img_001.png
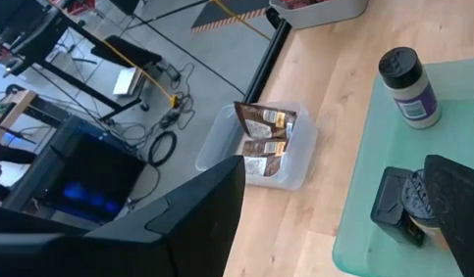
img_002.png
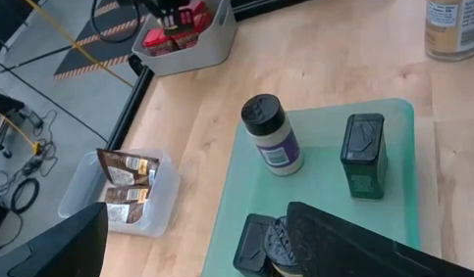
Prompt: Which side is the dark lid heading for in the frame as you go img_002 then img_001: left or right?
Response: Right

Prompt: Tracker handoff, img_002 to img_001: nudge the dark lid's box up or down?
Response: Up

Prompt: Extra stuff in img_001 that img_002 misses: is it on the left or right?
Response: Left

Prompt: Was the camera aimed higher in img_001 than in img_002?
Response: No

